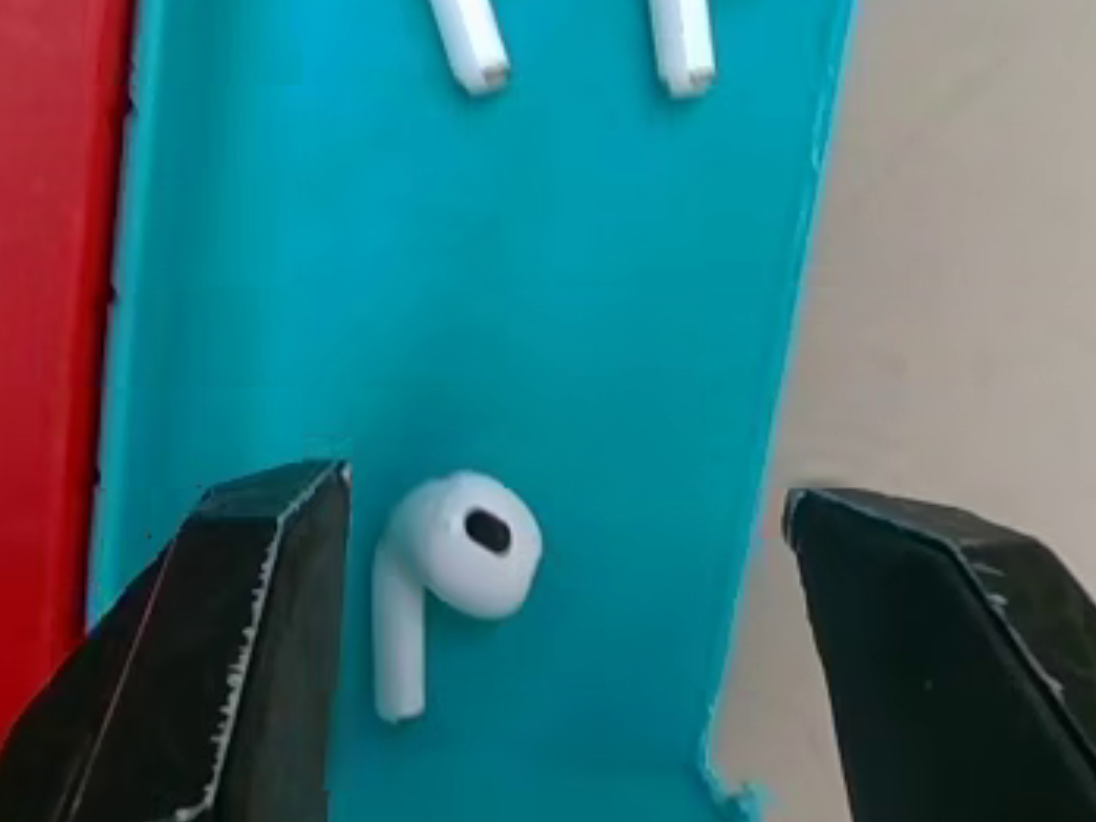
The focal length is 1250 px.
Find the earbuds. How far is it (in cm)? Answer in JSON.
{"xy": [439, 574], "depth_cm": 14.1}
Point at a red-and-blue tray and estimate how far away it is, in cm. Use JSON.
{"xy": [470, 344], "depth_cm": 14.2}
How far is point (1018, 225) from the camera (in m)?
0.15
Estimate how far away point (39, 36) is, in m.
0.13
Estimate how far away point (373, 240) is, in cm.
13.7
